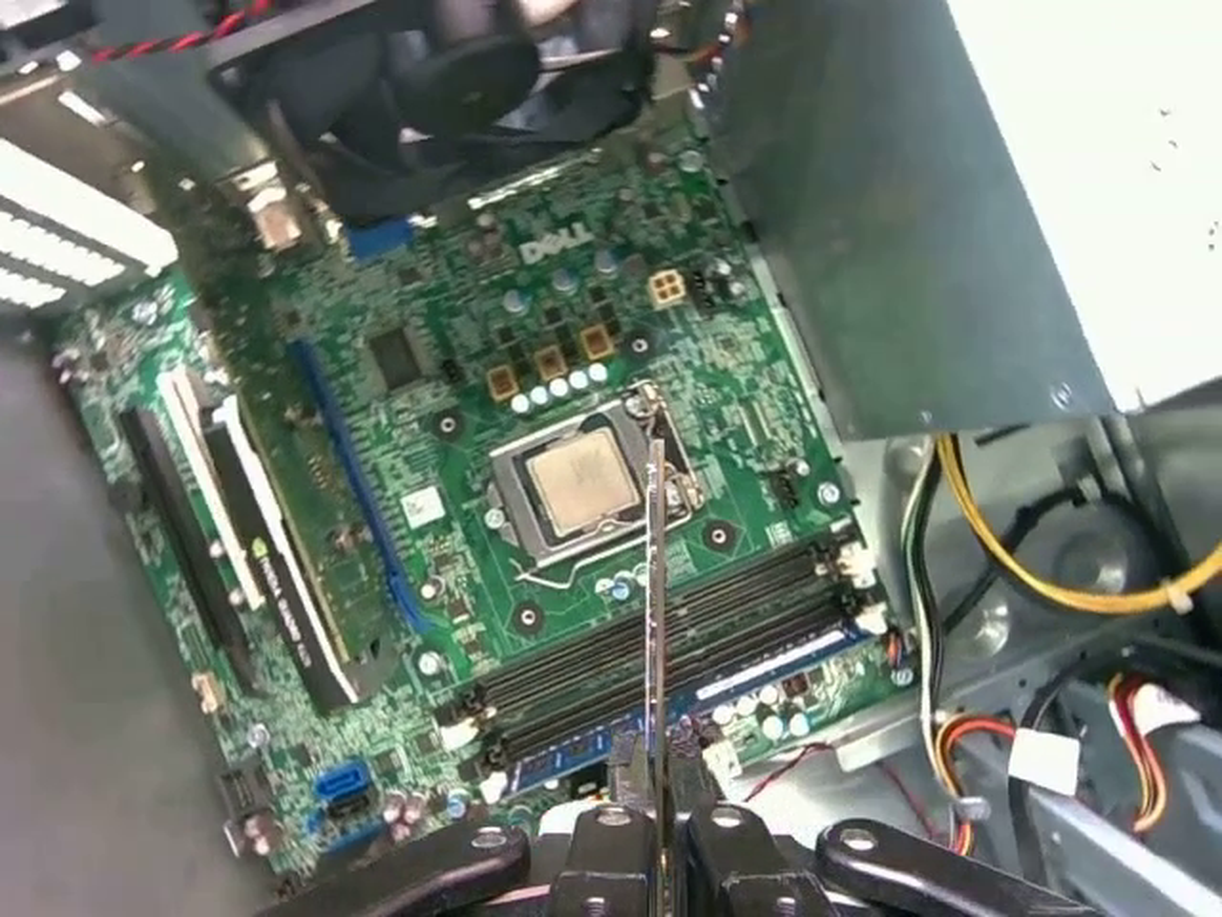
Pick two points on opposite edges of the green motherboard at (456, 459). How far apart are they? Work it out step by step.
Actual size ≈ 24.5 cm
Opposite edges: (148, 572), (787, 340)
Size in the image = √((787 − 148)² + (572 − 340)²) = 680 px
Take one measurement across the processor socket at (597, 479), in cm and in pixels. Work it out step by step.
Actual size ≈ 6.7 cm
Opposite edges: (509, 519), (680, 443)
Size in the image = √((680 − 509)² + (519 − 443)²) = 187 px
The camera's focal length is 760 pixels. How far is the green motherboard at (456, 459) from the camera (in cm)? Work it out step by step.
Distance from the camera = focal length × actual size / size in the image = 760 × 24.5 / 680 = 27.4 cm
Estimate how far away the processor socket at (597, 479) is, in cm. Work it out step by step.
Distance from the camera = focal length × actual size / size in the image = 760 × 6.7 / 187 = 27.2 cm
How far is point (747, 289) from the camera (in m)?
0.277
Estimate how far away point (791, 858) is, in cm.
10.6
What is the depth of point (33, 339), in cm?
26.4
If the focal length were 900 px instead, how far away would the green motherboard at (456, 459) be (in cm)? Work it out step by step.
Distance from the camera = focal length × actual size / size in the image = 900 × 24.5 / 680 = 32.4 cm
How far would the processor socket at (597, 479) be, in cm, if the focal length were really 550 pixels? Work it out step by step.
Distance from the camera = focal length × actual size / size in the image = 550 × 6.7 / 187 = 19.7 cm
